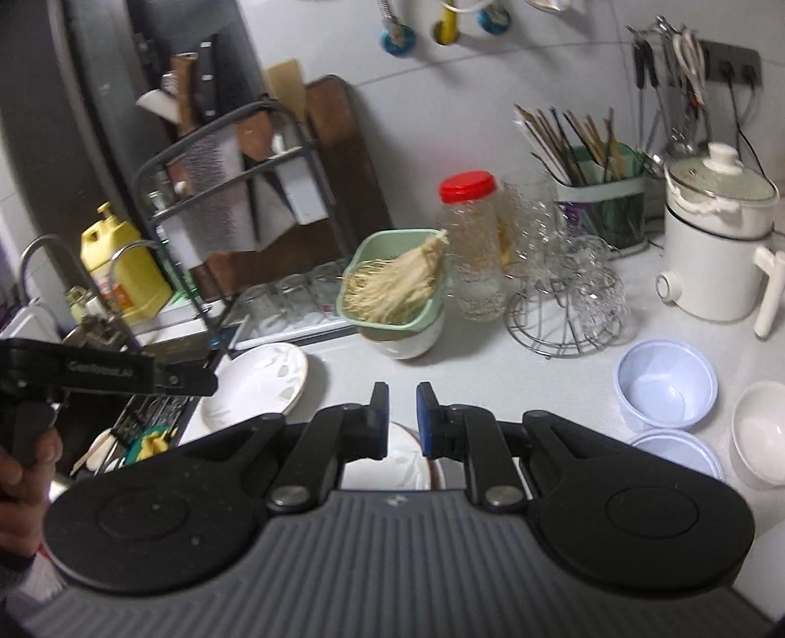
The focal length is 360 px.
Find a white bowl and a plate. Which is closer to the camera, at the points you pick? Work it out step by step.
White bowl: at (393, 344), depth ≈ 42.8 cm
Plate: at (265, 380), depth ≈ 53.0 cm
Comparison: 42.8 < 53.0
Closer to the camera: white bowl
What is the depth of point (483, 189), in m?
0.508
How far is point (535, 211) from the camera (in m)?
0.445
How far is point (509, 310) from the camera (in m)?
0.503
